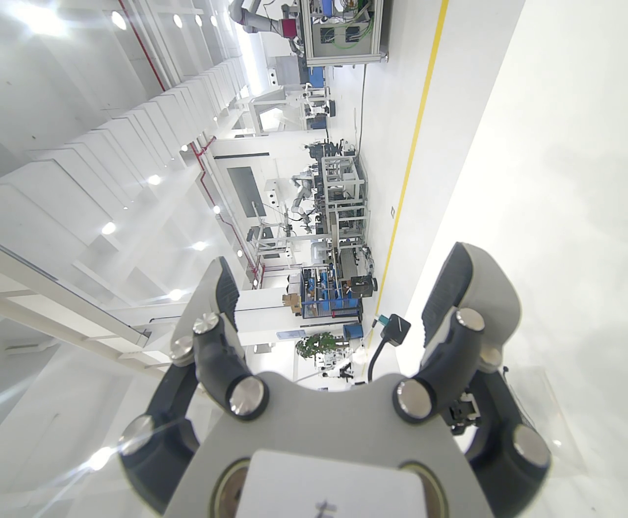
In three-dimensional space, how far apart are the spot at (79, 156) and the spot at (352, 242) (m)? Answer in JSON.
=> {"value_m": 6.76}
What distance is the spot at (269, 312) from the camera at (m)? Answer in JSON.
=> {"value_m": 6.25}
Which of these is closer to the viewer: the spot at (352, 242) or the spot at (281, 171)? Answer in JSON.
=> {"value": "spot at (352, 242)"}
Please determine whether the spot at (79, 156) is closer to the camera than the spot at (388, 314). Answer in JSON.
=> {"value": false}
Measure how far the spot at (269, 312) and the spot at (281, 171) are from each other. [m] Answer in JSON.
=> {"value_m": 5.61}
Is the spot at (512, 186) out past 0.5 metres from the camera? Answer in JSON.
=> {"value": false}
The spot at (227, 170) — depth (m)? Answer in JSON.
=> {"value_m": 9.04}
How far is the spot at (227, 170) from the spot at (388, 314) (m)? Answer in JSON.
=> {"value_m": 8.70}
